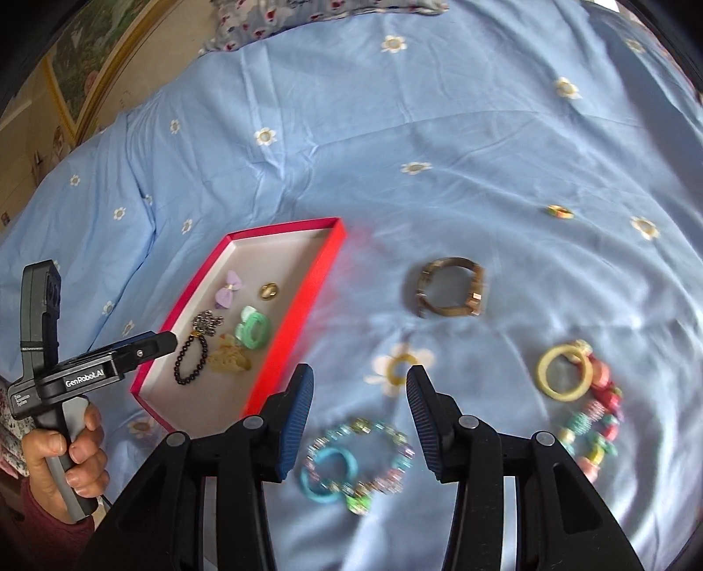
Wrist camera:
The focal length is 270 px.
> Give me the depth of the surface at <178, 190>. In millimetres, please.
601 millimetres
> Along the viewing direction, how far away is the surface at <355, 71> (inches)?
15.0 inches
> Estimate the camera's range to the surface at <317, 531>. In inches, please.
4.7 inches
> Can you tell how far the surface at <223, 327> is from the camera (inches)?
11.6 inches
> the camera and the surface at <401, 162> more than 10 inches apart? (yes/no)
Yes
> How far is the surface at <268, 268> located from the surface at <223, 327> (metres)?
0.095 metres
